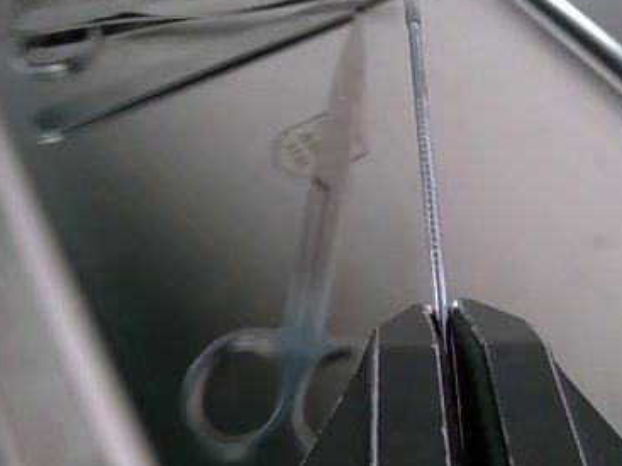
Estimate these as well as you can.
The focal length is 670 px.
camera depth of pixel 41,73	0.204m
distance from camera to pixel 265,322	0.144m
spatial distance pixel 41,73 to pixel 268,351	0.119m
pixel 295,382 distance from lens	0.133m
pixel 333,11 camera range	0.205m
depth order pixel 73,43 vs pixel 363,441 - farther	pixel 73,43
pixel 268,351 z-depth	0.139m
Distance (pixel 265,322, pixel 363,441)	0.082m
